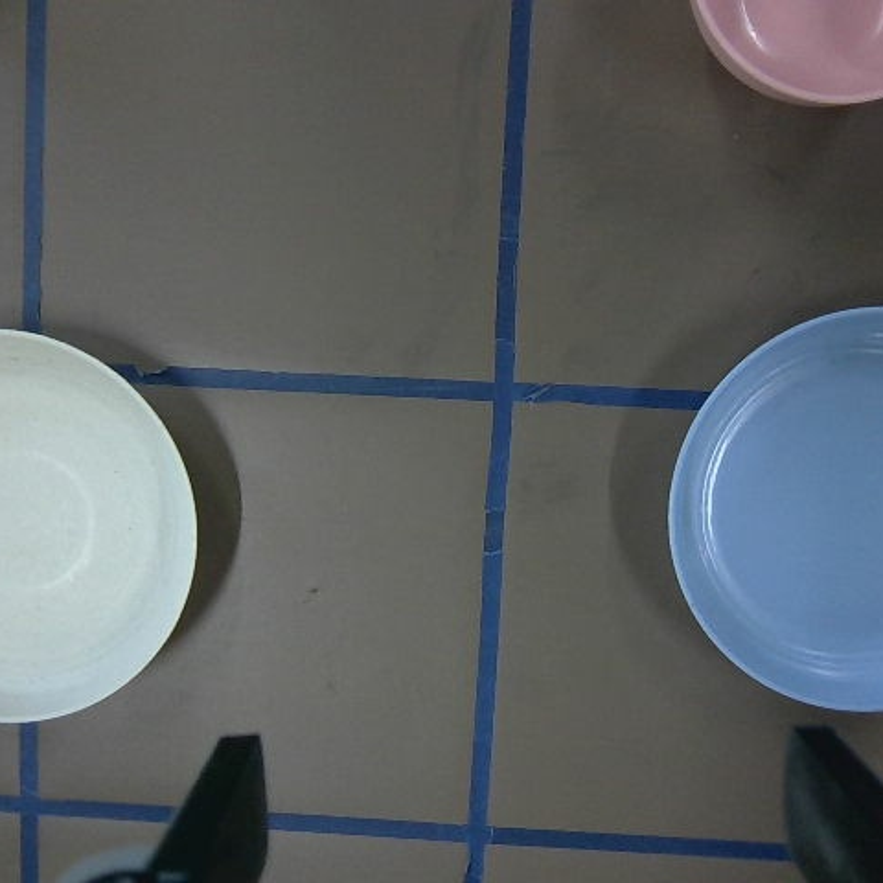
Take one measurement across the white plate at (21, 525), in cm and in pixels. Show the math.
Actual size ~ 19.9 cm
Opposite edges: (30, 333), (30, 722)
Size in pixels = 722 - 333 = 389 px
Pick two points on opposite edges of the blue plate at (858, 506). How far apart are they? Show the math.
Actual size ~ 20.1 cm
Opposite edges: (854, 309), (854, 710)
Size in pixels = 710 - 309 = 401 px
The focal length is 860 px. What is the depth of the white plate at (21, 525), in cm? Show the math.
Distance = focal length * actual size / size in pixels = 860 * 19.9 / 389 = 44.0 cm
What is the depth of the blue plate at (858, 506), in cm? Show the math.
Distance = focal length * actual size / size in pixels = 860 * 20.1 / 401 = 43.1 cm
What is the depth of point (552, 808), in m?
0.46
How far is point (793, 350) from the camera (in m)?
0.42
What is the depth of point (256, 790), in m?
0.14
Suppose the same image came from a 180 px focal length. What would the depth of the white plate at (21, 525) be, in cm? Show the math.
Distance = focal length * actual size / size in pixels = 180 * 19.9 / 389 = 9.2 cm
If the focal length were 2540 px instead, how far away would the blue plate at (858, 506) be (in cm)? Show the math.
Distance = focal length * actual size / size in pixels = 2540 * 20.1 / 401 = 127.3 cm
